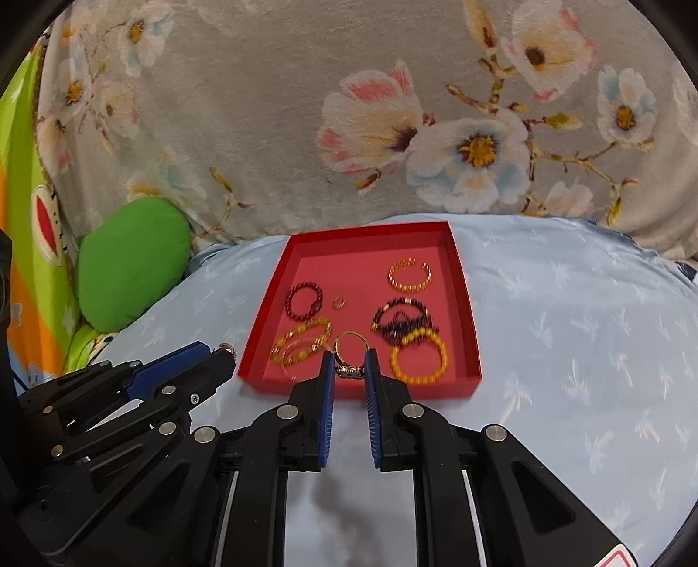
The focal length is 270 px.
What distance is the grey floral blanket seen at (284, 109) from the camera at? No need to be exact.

0.35 m

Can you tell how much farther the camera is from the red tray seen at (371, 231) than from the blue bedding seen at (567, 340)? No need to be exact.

0.14 m

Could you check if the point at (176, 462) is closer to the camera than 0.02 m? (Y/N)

N

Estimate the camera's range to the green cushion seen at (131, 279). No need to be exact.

0.44 m

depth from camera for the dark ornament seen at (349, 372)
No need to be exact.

0.12 m

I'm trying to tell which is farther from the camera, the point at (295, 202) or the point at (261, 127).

the point at (295, 202)

